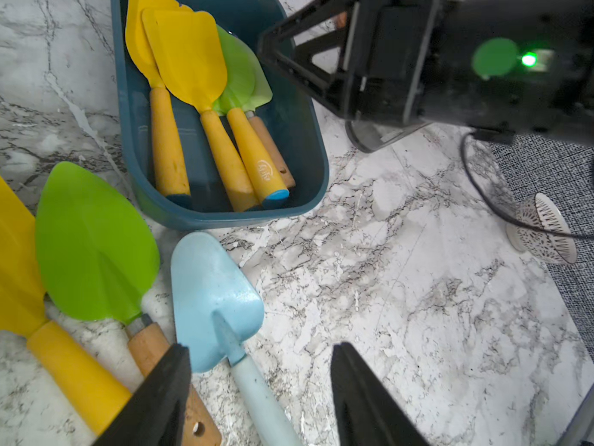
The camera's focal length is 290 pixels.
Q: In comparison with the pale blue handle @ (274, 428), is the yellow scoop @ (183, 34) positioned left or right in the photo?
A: left
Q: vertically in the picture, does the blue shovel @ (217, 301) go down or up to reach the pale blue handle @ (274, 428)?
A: down
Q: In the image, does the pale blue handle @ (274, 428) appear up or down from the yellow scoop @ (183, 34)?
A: down
